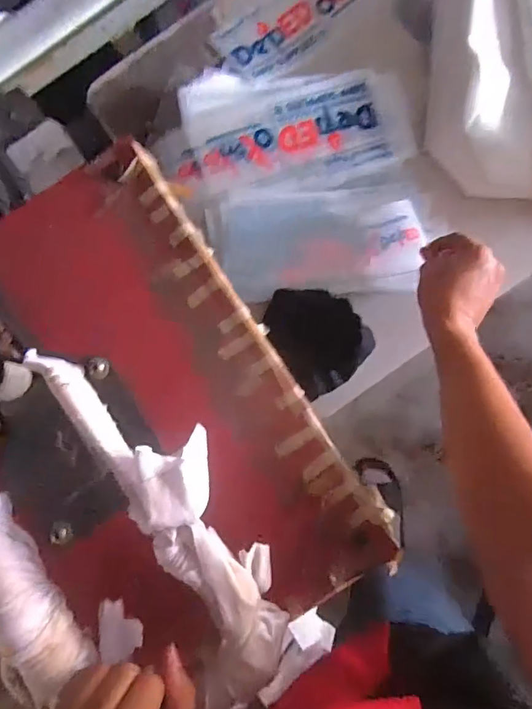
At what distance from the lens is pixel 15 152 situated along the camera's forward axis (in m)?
0.645

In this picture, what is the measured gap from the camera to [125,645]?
14.77 inches

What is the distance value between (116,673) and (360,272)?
0.480m

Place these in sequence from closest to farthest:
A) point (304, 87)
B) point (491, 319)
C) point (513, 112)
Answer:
point (513, 112) → point (304, 87) → point (491, 319)

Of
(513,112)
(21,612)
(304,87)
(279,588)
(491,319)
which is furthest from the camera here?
(491,319)

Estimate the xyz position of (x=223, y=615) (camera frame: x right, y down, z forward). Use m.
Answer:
(-0.029, 0.176, 0.322)

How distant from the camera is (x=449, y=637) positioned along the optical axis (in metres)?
0.501

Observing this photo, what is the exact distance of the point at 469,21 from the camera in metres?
0.568

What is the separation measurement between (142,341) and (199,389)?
7.4cm

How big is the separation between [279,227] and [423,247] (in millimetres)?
182

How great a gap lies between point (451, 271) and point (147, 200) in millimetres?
310

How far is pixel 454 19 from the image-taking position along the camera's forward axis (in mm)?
583

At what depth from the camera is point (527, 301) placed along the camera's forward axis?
1246mm

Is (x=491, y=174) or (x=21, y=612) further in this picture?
(x=491, y=174)

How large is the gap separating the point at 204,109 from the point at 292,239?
0.652ft

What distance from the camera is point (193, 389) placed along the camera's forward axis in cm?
44.6

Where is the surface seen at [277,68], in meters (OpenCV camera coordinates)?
(0.015, -0.379, 0.631)

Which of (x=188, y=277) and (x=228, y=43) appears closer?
(x=188, y=277)

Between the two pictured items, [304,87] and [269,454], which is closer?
[269,454]

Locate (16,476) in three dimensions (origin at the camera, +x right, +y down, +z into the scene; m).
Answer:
(-0.221, 0.108, 0.422)

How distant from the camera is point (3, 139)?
0.627m

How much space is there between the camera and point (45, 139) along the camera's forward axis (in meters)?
0.640

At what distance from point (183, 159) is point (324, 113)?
0.616 ft
